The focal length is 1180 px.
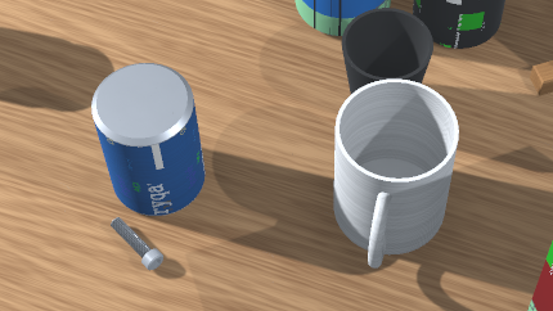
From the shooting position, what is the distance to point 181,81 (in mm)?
876

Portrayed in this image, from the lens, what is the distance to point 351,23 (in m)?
0.94

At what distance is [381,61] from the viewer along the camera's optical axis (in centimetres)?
98.5

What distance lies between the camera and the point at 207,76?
39.91 inches

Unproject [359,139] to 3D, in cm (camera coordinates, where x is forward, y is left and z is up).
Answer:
(92.1, -6.5, 1.3)

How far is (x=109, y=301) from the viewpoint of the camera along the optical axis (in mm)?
904

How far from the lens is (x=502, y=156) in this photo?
96.2 cm

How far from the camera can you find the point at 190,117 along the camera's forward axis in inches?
34.09

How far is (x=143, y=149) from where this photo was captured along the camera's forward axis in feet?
2.81

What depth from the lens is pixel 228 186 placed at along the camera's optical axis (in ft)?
3.13
